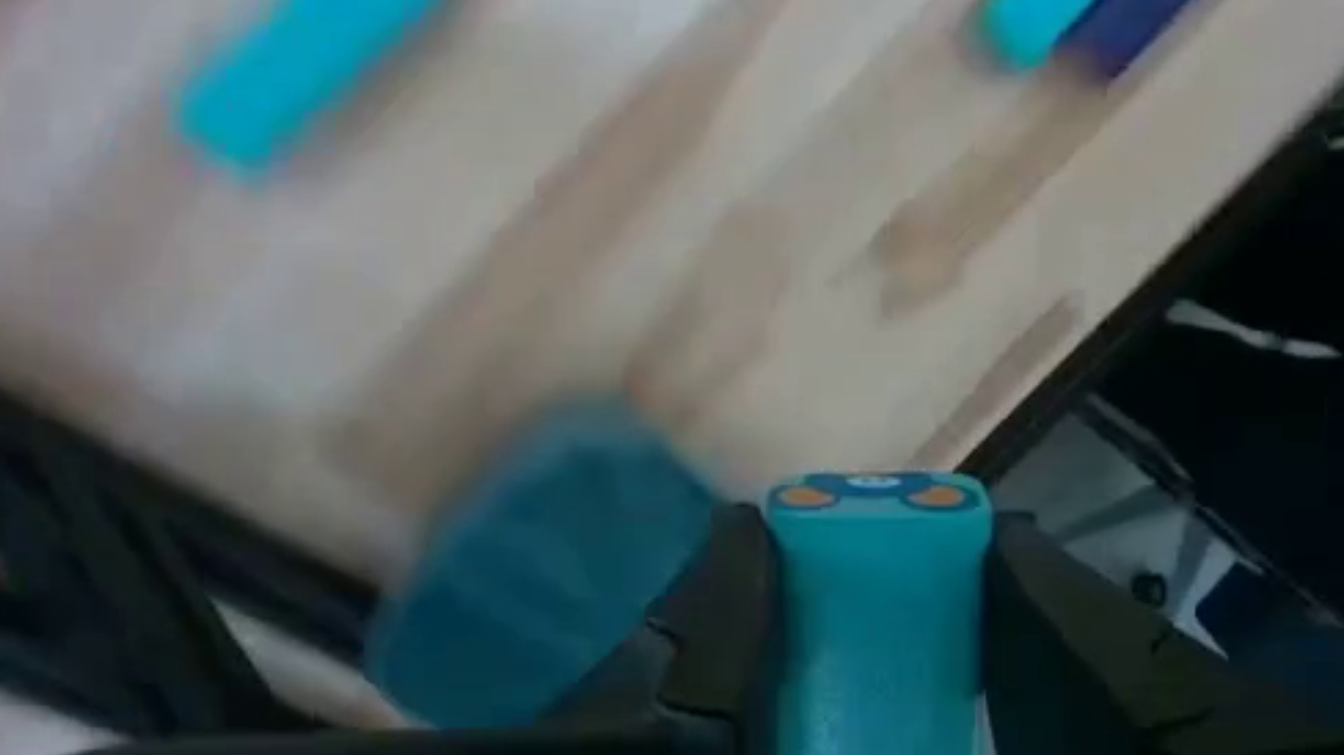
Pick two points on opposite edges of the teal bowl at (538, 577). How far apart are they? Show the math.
Actual size ≈ 10.4 cm
Edge pixels: (403, 708), (664, 447)
Size in pixels = √((664 − 403)² + (708 − 447)²) = 369 px
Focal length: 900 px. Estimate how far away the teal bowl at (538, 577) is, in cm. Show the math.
Distance from the camera = focal length × actual size / size in pixels = 900 × 10.4 / 369 = 25.4 cm
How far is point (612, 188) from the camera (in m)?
0.27
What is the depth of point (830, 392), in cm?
32.5
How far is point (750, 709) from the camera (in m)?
0.07
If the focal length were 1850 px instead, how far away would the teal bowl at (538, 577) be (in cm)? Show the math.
Distance from the camera = focal length × actual size / size in pixels = 1850 × 10.4 / 369 = 52.1 cm
